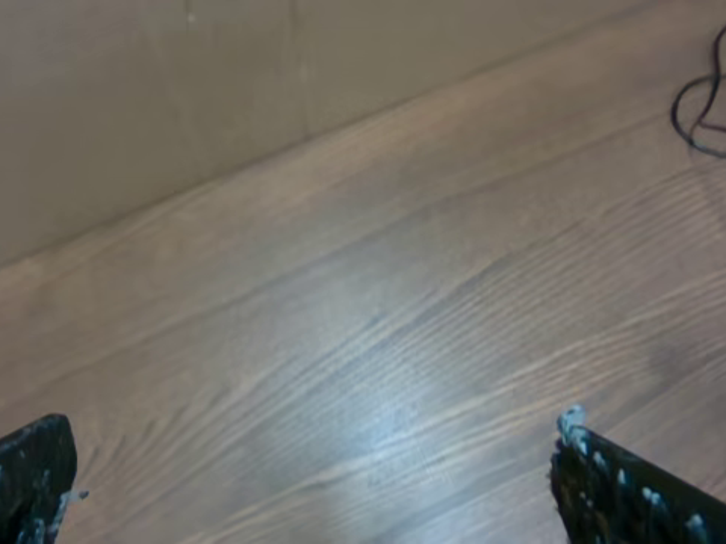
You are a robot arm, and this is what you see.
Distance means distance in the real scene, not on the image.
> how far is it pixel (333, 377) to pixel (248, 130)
30.7 cm
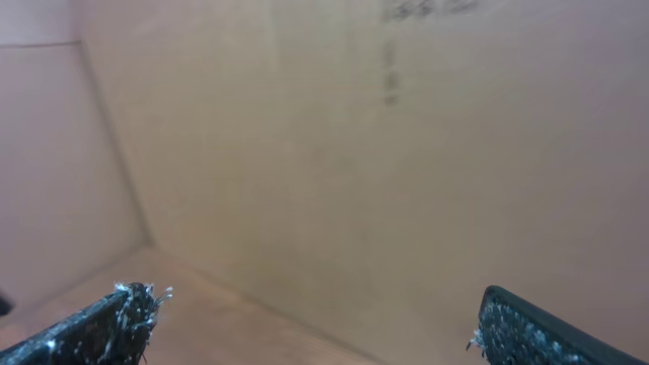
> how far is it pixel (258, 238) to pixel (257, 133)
25.5 cm
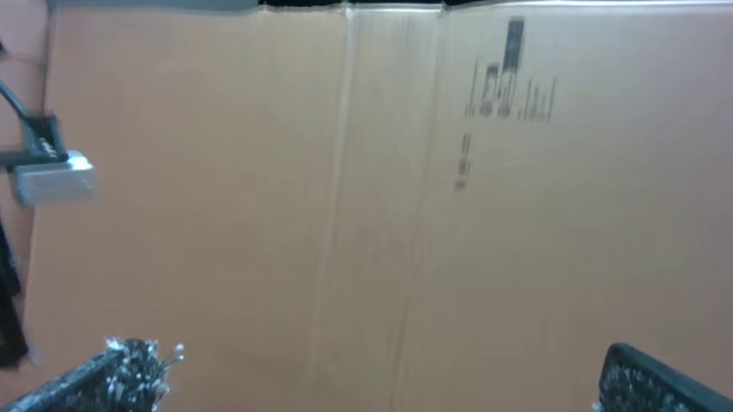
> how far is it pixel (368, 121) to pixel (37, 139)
41.1 cm
